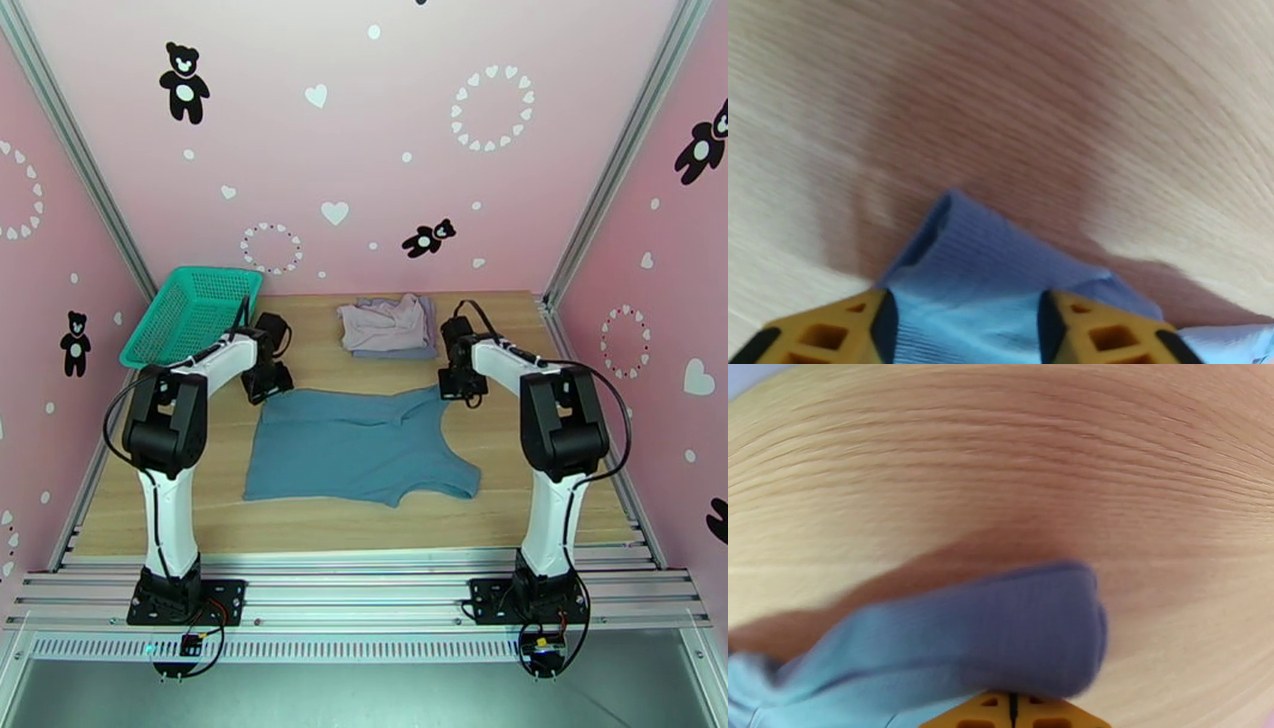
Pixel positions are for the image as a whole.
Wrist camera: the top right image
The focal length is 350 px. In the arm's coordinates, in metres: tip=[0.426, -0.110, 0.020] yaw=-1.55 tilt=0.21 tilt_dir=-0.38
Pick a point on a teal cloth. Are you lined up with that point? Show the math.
Teal cloth: pixel (985, 266)
Going straight down, the gripper lands at: (971, 302)
Error right in the image ≈ 0.003 m
Error up in the image ≈ 0.013 m
Image right, in the arm's axes = (cos(yaw), sin(yaw)) = (cos(-1.55), sin(-1.55)) = (0.021, -1.000)
Image up, in the arm's axes = (-sin(yaw), cos(yaw)) = (1.000, 0.021)
Move = error right · image right + error up · image up = 0.003 · (0.021, -1.000) + 0.013 · (1.000, 0.021) = (0.013, -0.003) m
Target = tip + move = (0.426, -0.110) + (0.013, -0.003) = (0.439, -0.113) m
Distance to move = √(0.013² + (-0.003)²) = 0.013 m
Lined up (within 0.02 m)? 0.013 < 0.02, so yes
